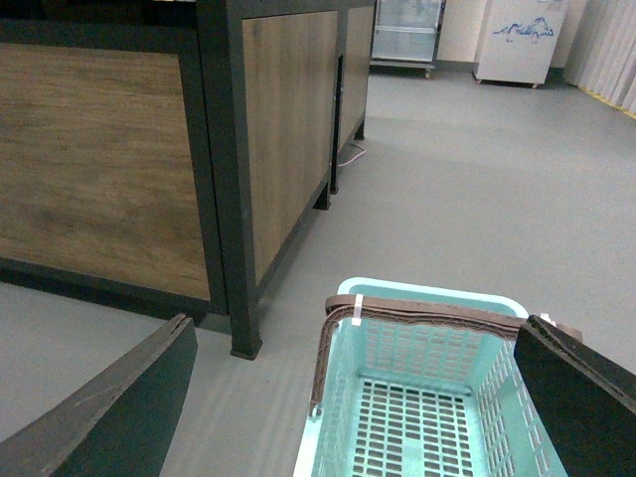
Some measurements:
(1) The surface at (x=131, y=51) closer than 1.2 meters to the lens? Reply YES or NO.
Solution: YES
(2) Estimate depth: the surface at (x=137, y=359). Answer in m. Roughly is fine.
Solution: 0.08 meters
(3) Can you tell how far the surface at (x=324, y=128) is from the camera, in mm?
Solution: 1162 millimeters
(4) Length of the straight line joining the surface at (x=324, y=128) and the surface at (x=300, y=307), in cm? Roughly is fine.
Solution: 56 centimeters
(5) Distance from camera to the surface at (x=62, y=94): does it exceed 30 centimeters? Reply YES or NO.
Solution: YES
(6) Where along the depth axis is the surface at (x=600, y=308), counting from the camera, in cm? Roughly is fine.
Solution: 91 centimeters
